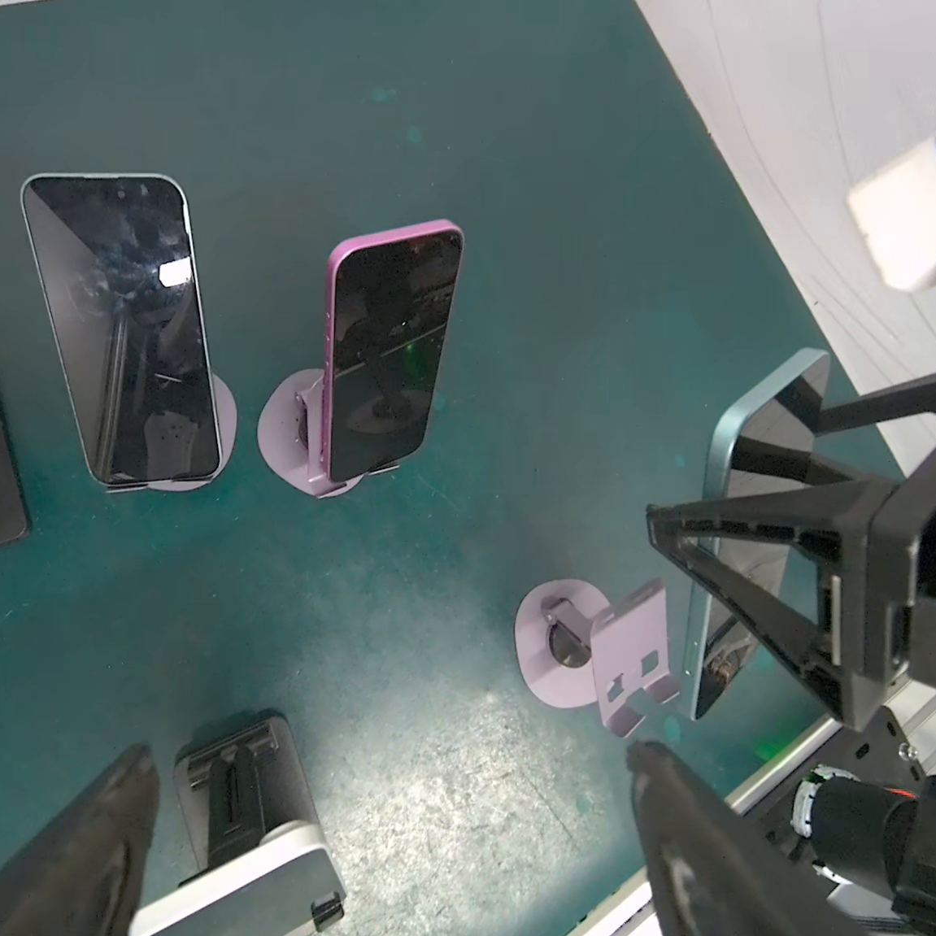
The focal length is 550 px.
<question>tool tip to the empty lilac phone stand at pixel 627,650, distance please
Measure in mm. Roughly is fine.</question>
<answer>273 millimeters</answer>
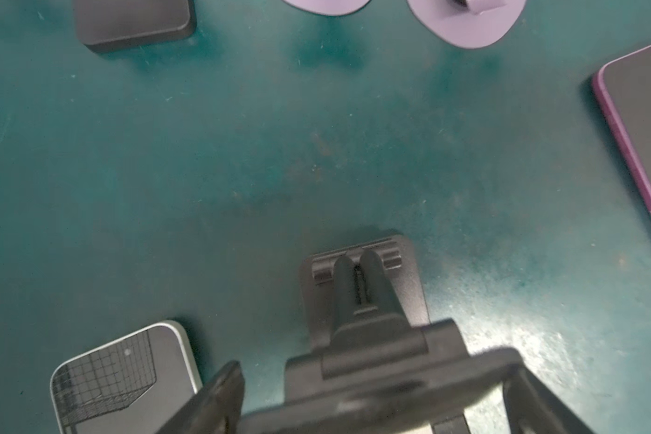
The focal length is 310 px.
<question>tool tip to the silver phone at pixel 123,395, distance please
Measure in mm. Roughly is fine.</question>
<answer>164 millimeters</answer>
